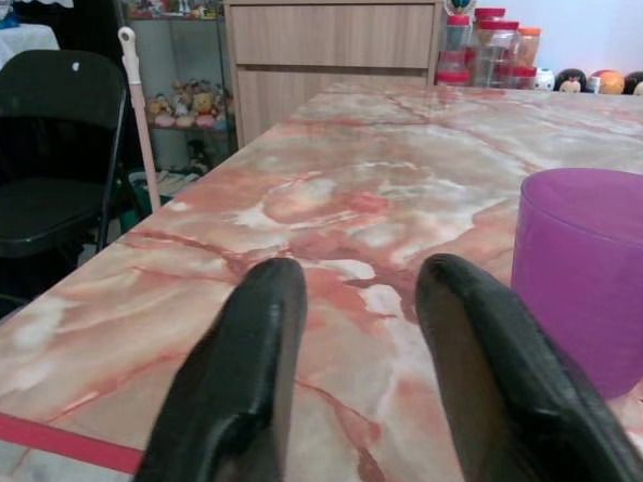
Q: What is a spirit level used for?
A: A spirit level is used to check whether a surface is perfectly horizontal or vertical.
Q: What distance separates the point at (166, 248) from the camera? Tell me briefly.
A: I'd say 11.4 inches.
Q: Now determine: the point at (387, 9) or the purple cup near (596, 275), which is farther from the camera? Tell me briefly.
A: The farther one is the point at (387, 9).
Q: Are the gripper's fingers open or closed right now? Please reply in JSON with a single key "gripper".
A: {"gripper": "open"}
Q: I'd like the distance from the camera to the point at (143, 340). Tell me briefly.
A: I'd say 8.3 inches.
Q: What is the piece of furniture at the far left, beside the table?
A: A black folding chair.
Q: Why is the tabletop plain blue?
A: It isn't; it's reddish-pink and white marbled.
